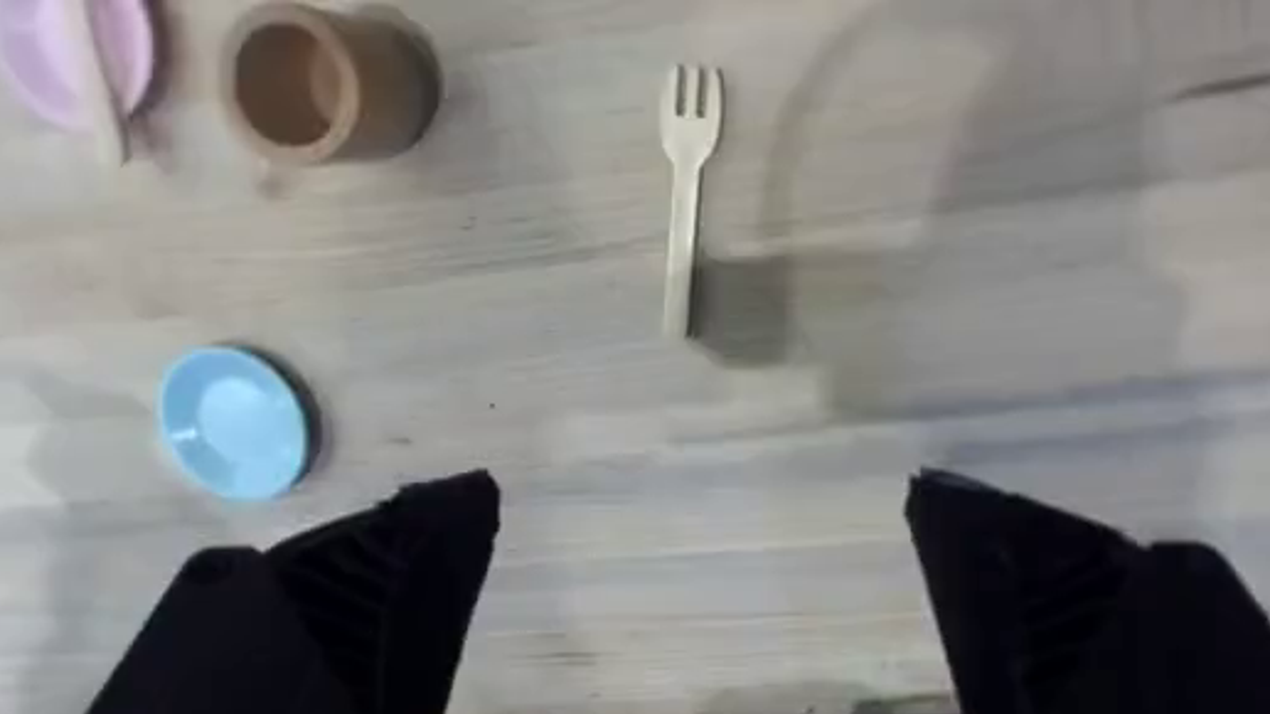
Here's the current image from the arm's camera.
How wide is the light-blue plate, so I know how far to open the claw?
For the light-blue plate, the width is 8.2 cm.
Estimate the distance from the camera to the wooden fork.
The wooden fork lies at roughly 37.7 cm from the camera.
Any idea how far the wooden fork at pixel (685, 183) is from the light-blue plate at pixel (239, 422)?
Straight-line distance, the wooden fork to the light-blue plate: 25.5 cm.
